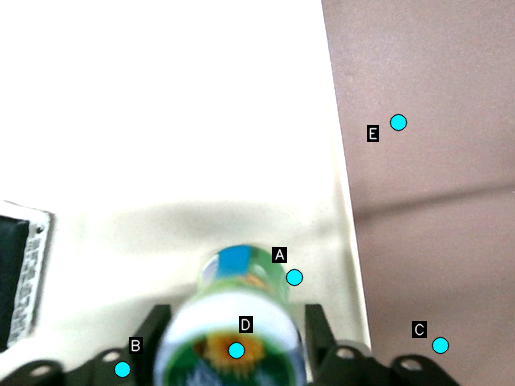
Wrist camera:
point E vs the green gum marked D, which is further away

Point E

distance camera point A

20 centimeters

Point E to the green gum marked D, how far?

15 centimeters

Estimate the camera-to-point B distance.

10 centimeters

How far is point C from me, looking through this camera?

21 centimeters

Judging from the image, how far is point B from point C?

19 centimeters

